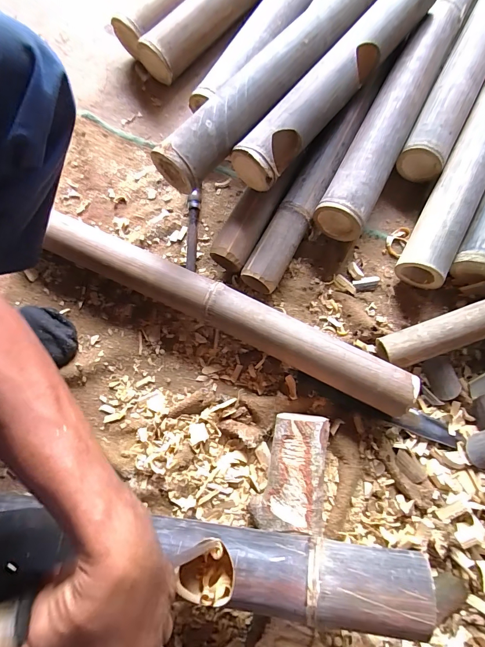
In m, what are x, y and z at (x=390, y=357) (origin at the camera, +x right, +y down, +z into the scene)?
(0.211, 0.046, 0.459)

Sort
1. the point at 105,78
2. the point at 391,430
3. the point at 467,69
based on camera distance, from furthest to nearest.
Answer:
the point at 105,78, the point at 467,69, the point at 391,430

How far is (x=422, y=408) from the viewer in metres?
0.478

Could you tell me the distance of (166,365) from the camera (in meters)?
0.533

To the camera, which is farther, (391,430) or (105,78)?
(105,78)

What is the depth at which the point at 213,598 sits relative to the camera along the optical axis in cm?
37.2

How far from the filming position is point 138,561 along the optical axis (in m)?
0.238

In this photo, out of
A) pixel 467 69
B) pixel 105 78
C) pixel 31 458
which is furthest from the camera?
pixel 105 78

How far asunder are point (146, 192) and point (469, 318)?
22.04 inches

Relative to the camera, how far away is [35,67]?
29.6cm

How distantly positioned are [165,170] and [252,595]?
52.4cm

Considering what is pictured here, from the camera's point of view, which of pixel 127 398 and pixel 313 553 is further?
pixel 127 398

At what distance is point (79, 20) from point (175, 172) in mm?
550

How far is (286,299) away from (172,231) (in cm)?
22.9

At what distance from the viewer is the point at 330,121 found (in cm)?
51.1

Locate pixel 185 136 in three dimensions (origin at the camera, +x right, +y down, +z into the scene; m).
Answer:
(-0.073, -0.249, 0.442)

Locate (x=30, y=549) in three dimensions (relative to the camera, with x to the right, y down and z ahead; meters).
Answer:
(-0.222, 0.237, 0.380)

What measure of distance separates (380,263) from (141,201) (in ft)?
1.404

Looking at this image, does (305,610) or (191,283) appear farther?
(191,283)

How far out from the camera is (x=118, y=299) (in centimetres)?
55.9

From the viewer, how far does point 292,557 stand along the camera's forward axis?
359 mm

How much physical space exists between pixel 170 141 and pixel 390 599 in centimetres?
57.2

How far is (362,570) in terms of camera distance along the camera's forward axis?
342 mm
